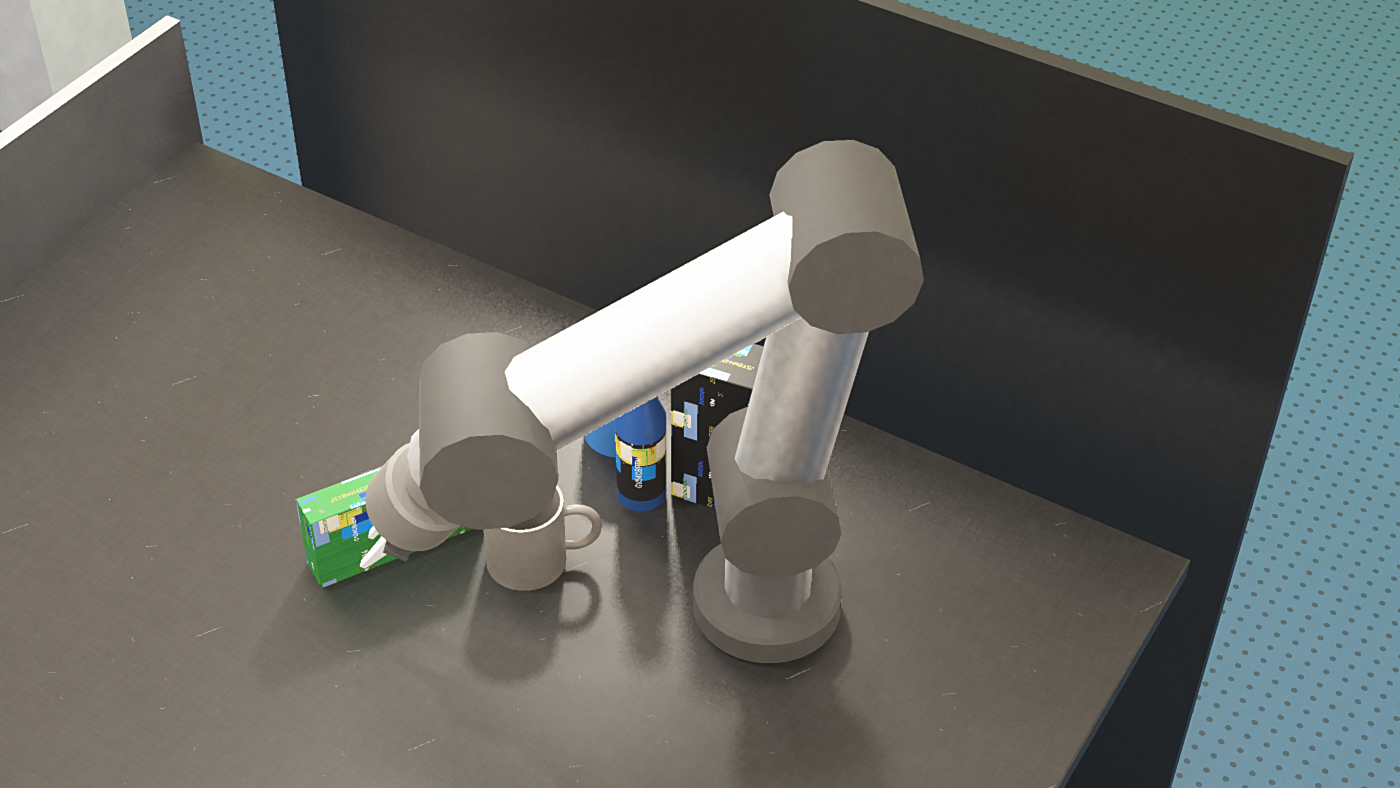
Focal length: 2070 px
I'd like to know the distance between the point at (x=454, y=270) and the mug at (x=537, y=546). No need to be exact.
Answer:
Approx. 0.5 meters
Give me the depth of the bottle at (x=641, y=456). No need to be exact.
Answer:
Approx. 2.1 meters
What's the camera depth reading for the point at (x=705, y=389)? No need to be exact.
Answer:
Approx. 2.0 meters
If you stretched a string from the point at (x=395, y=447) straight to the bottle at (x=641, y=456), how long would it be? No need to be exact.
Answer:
Approx. 0.3 meters
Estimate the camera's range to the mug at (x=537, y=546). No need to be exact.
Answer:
Approx. 2.0 meters
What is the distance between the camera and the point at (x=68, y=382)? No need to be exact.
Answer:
Approx. 2.2 meters
